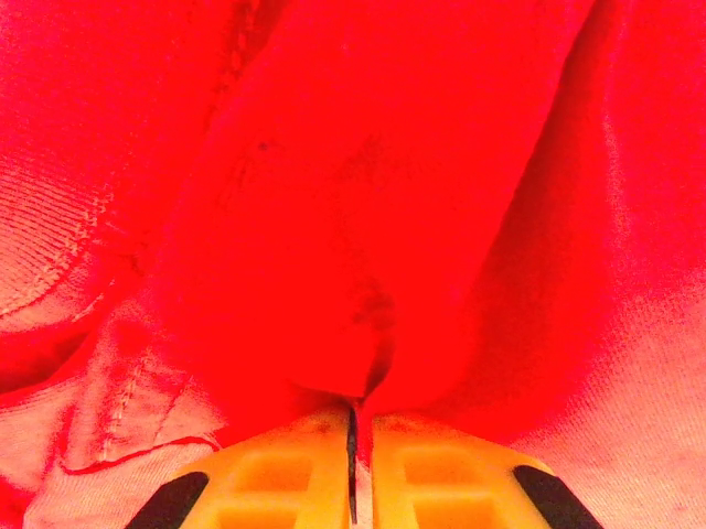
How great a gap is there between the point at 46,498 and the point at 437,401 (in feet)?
0.28

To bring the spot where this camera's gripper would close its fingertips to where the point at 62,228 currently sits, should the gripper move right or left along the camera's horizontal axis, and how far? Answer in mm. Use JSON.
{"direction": "left", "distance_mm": 51}

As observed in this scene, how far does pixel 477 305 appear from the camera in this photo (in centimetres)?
8.9

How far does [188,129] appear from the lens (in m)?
0.07

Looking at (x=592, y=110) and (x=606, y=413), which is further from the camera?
(x=606, y=413)

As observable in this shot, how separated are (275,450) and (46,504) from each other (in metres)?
0.06

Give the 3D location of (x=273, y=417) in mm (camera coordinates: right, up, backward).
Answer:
(-17, -32, -91)

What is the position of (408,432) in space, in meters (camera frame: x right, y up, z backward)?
(0.010, -0.030, -0.076)

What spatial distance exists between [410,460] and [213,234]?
51mm

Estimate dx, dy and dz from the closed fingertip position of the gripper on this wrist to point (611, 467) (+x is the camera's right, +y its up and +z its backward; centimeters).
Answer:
(5.6, -1.1, -0.2)

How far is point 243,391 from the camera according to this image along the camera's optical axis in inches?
3.50

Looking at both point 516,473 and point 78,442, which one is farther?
point 78,442

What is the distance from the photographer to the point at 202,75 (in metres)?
0.07

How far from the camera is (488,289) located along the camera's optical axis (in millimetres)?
88

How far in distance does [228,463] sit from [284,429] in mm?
13

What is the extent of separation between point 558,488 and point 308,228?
0.06 m

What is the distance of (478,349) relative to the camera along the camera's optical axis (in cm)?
9.1

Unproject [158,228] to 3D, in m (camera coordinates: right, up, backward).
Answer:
(-0.034, 0.006, -0.076)

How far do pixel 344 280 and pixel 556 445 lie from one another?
59 millimetres

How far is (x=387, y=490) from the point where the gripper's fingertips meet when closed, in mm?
36

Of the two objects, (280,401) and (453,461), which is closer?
(453,461)

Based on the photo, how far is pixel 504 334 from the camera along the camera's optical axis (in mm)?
90

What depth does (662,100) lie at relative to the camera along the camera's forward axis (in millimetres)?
69

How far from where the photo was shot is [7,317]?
0.07 meters
